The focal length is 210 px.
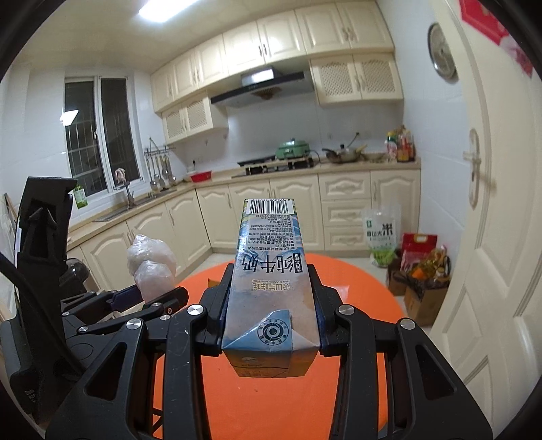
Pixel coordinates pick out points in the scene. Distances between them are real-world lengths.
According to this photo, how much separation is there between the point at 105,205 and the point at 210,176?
1.176m

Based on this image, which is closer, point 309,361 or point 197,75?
point 309,361

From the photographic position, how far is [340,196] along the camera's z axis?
153.8 cm

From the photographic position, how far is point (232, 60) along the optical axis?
151.6 cm

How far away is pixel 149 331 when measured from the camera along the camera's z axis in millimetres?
66

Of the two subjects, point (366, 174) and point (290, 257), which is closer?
point (290, 257)

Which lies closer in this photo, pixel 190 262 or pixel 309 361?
pixel 309 361

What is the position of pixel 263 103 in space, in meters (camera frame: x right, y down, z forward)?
(-0.054, -1.221, 1.980)

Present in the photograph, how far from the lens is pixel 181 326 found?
0.218 ft

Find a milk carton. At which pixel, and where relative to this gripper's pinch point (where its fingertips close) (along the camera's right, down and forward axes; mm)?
[271,270], offset (0, -11, -31)

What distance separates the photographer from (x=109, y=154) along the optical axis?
5.308 feet

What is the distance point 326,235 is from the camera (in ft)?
5.595

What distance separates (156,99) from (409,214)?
2847 millimetres

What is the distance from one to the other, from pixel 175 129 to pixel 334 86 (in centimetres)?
177.1

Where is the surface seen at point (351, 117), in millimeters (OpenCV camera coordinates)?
(794, -963, 1725)

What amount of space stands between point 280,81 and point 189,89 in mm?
1007

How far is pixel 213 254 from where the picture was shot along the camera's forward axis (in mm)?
2193

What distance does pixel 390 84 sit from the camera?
1.239 m
